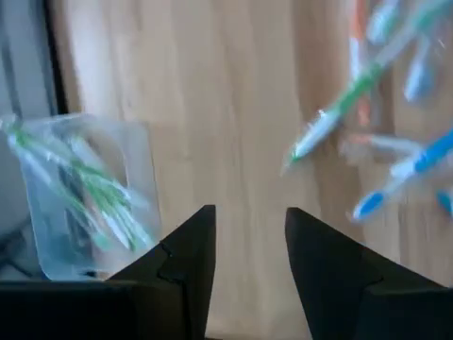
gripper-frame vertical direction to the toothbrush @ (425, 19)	Up
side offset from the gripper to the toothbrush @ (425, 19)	Right 161mm
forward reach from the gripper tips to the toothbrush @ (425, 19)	193mm
